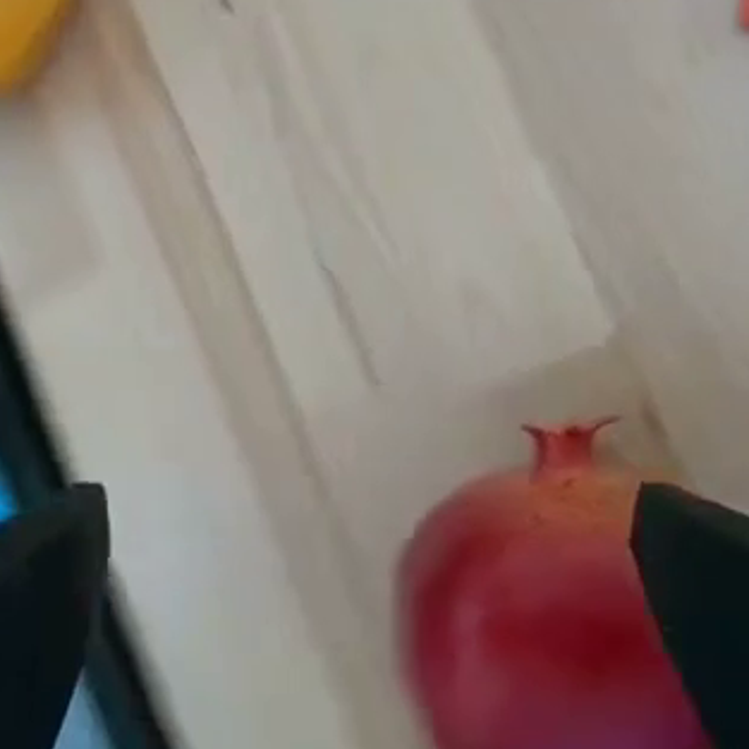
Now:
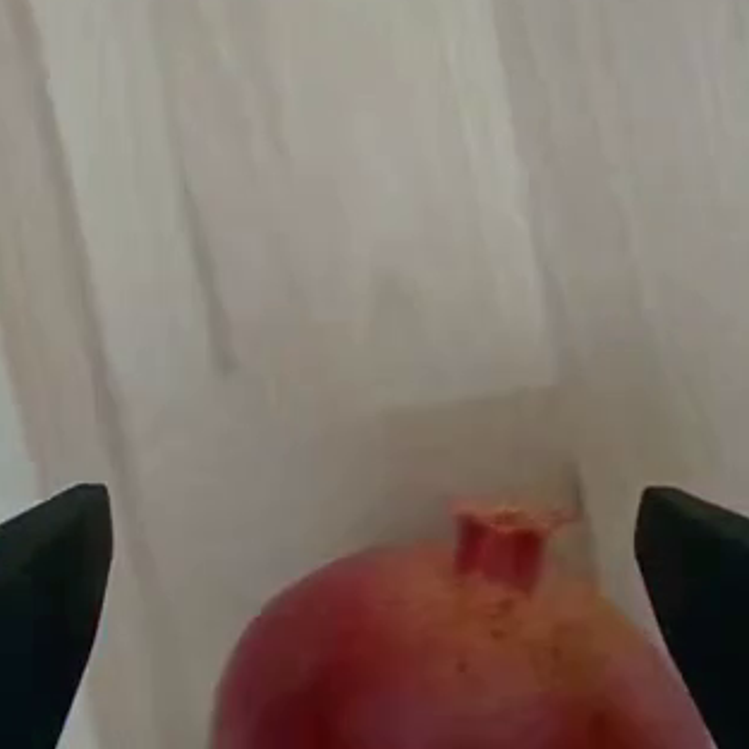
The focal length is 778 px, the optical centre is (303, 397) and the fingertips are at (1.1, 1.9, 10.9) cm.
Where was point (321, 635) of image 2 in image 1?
[450, 529]
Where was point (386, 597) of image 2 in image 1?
[492, 491]
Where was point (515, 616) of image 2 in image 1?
[574, 485]
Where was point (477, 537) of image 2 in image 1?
[544, 441]
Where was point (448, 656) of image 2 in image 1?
[531, 520]
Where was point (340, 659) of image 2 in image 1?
[463, 539]
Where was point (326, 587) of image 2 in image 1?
[454, 496]
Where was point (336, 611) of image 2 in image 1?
[460, 512]
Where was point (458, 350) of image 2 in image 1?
[539, 334]
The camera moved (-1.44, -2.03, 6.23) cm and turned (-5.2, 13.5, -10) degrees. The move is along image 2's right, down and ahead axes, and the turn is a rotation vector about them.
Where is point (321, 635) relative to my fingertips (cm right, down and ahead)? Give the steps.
Match in image 1: (450, 529)
Lens distortion: small
With the camera's turn undone = (450, 529) rotated by (5.2, -13.5, 10) degrees = (247, 463)
Disparity in y = 463 − 635 = -172 px
Pixels from centre = 463 − 397 = 66 px
Depth = (focal length × move down − pixels from centre × move ahead) ÷ disparity = (778 × (-2.03) − 66 × 6.23) ÷ (-172) = (-1579.34 − 411.18) ÷ (-172) = -1990.52 ÷ (-172) = 11.6 cm
Right of the camera = (x − centre x) × depth ÷ focal length = (321 − 303) × 11.6 ÷ 778 = 0.3 cm
Down from the camera = (y − centre y) × depth ÷ focal length = (635 − 397) × 11.6 ÷ 778 = 3.5 cm
From the fingertips = (right, down, depth) − fingertips = (0.3, 3.5, 11.6) − (1.1, 1.9, 10.9) = (-0.8, 1.6, 0.7) cm
Between the fingers? no
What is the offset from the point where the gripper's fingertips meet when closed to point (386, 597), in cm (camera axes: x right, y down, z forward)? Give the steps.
Match in image 1: (492, 491)
Lens distortion: small
With the camera's turn undone = (492, 491) rotated by (5.2, -13.5, 10) degrees = (293, 433)
Disparity in y = 433 − 597 = -164 px
Pixels from centre = 433 − 397 = 36 px
Depth = (focal length × move down − pixels from centre × move ahead) ÷ disparity = (778 × (-2.03) − 36 × 6.23) ÷ (-164) = (-1579.34 − 224.28) ÷ (-164) = -1803.62 ÷ (-164) = 11.0 cm
Right of the camera = (x − centre x) × depth ÷ focal length = (386 − 303) × 11.0 ÷ 778 = 1.2 cm
Down from the camera = (y − centre y) × depth ÷ focal length = (597 − 397) × 11.0 ÷ 778 = 2.8 cm
From the fingertips = (right, down, depth) − fingertips = (1.2, 2.8, 11.0) − (1.1, 1.9, 10.9) = (0.1, 0.9, 0.1) cm
Between the fingers? yes
